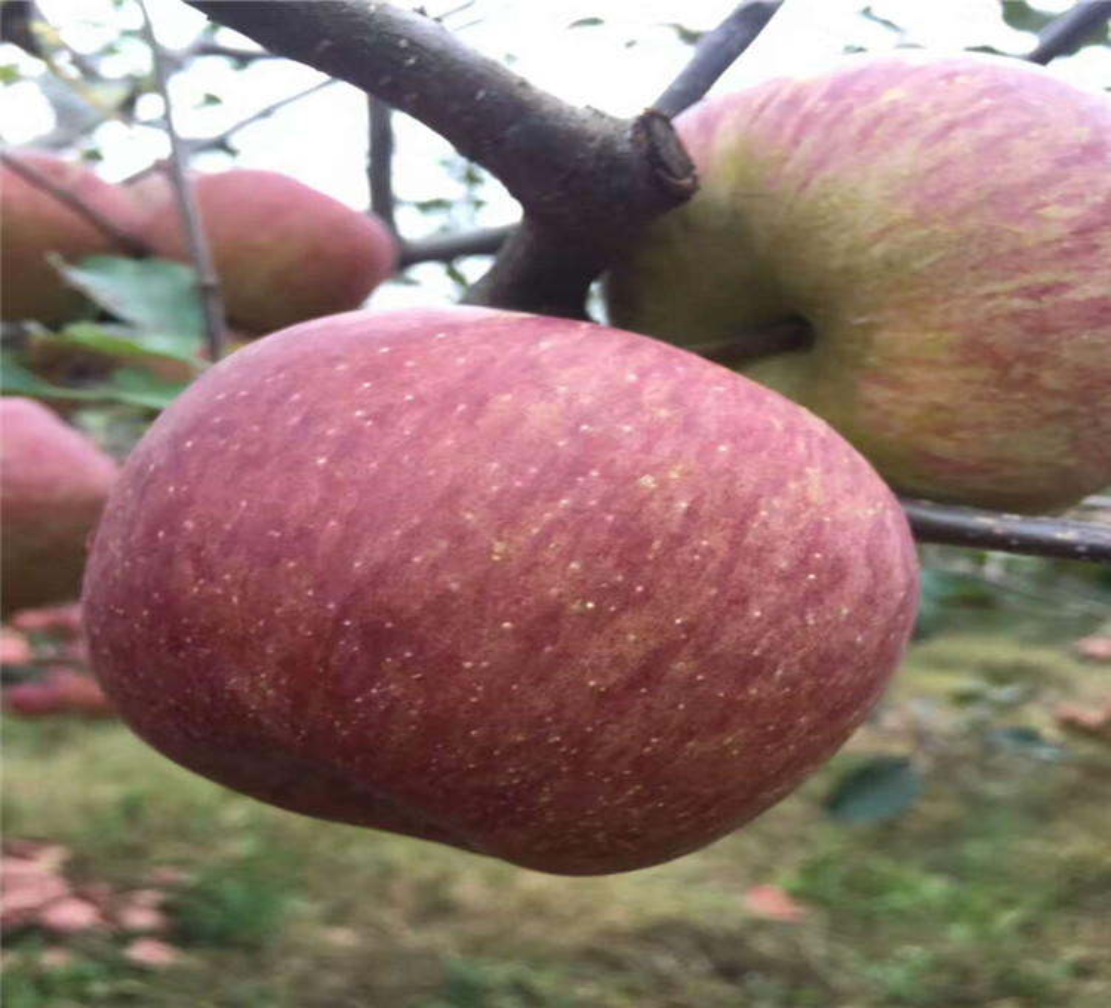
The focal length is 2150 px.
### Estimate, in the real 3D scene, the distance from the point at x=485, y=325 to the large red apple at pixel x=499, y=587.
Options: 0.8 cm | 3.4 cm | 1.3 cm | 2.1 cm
3.4 cm

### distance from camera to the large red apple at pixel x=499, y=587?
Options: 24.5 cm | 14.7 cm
24.5 cm

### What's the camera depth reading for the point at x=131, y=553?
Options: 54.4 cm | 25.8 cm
25.8 cm

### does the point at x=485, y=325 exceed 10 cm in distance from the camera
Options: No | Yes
Yes

